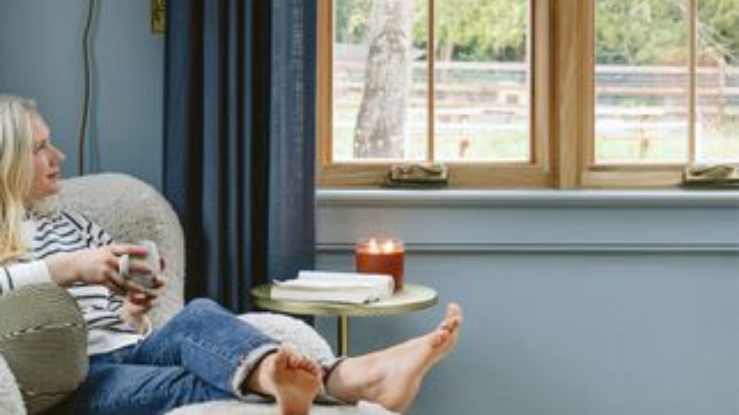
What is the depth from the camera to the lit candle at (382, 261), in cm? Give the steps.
Opposite edges: (394, 239), (394, 290)
Real size parallel to the image plane ≈ 11.1 cm
Size in the image = 290 − 239 = 51 px
Focal length ≈ 1650 px
Distance from the camera = focal length × real size / size in the image = 1650 × 11.1 / 51 = 359.1 cm
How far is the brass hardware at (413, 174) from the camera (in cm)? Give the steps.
Opposite edges: (386, 176), (448, 176)
Real size parallel to the image plane ≈ 14.7 cm
Size in the image = 448 − 386 = 62 px
Distance from the camera = focal length × real size / size in the image = 1650 × 14.7 / 62 = 391.2 cm
